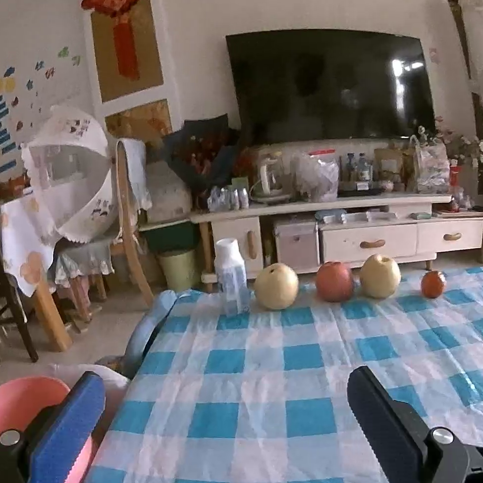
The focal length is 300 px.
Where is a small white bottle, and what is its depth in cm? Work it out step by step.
Location: (231, 269)
Edges: (224, 238), (239, 313)
Span in the image = sqrt((239 - 224)^2 + (313 - 238)^2) = 76 px
Real span ≈ 13.6 cm
Distance = focal length * real span / span in the image = 300 * 13.6 / 76 = 53.7 cm
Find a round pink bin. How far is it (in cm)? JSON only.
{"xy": [13, 402], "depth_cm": 34.5}
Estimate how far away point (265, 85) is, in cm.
138.6
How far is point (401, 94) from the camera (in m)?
1.293
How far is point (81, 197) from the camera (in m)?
1.335
